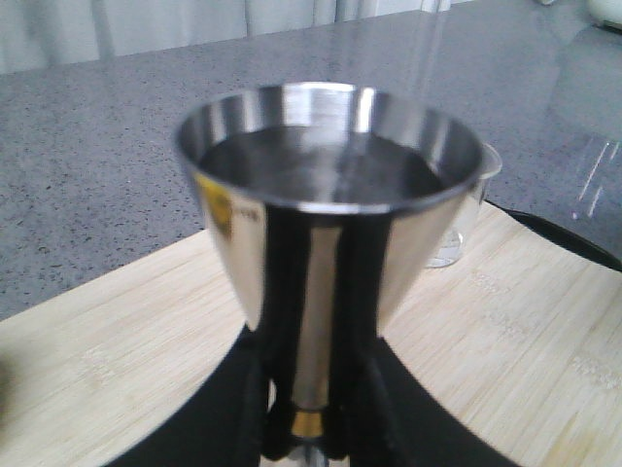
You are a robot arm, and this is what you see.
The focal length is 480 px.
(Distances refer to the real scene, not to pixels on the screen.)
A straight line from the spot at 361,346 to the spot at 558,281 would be 219 millimeters long.
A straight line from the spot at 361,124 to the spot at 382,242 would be 40 millimeters long.
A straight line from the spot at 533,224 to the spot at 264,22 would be 456 millimeters long.
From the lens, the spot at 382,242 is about 63 millimeters away.
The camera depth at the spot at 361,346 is 82 millimeters.
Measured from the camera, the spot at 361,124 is 97 millimeters away.
